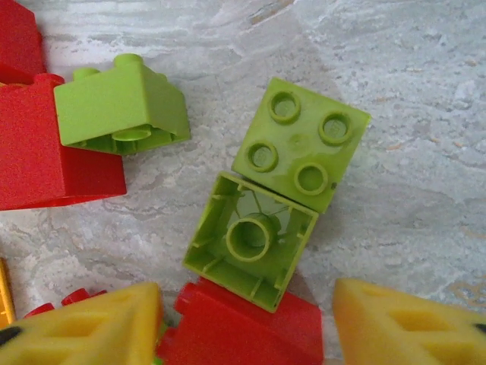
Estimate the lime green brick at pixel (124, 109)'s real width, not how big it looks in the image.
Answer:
4.2 cm
